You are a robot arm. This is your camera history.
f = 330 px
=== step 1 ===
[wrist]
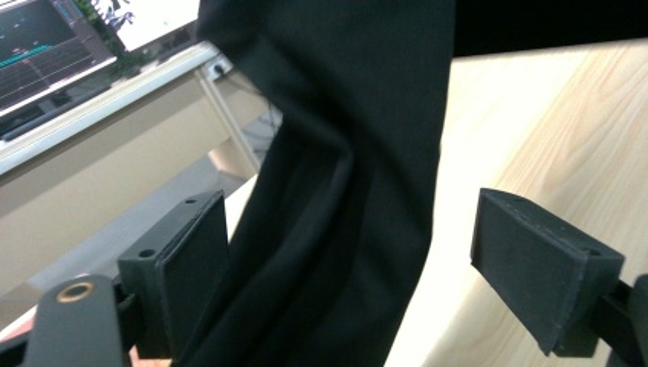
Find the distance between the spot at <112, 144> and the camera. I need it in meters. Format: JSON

{"answer_m": 1.35}

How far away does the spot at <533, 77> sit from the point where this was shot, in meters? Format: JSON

{"answer_m": 0.42}

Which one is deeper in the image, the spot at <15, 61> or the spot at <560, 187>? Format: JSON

{"answer": "spot at <15, 61>"}

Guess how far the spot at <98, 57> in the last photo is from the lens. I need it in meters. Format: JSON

{"answer_m": 1.61}

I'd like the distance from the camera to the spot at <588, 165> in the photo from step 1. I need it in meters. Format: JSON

{"answer_m": 0.27}

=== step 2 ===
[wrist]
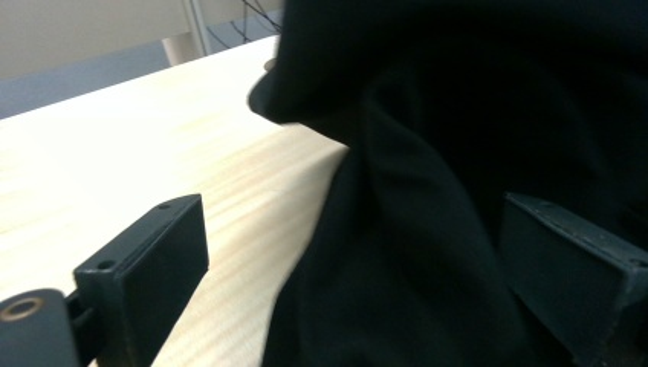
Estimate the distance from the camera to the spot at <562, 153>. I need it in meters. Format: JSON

{"answer_m": 0.10}

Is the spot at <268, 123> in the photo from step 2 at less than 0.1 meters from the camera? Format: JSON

{"answer": false}

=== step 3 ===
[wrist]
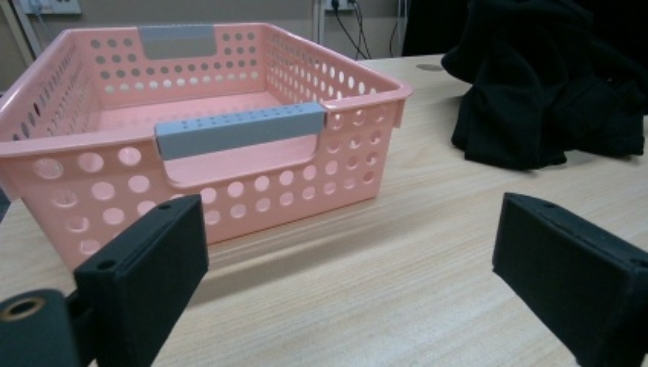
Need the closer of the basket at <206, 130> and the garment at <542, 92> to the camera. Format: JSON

{"answer": "basket"}

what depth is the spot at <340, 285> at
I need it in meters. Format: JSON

{"answer_m": 0.18}

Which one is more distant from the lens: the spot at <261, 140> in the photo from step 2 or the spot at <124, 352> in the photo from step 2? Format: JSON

{"answer": "spot at <261, 140> in the photo from step 2"}

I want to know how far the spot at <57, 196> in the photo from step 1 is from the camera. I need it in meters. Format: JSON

{"answer_m": 1.26}

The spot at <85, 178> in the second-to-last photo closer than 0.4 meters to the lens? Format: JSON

{"answer": true}

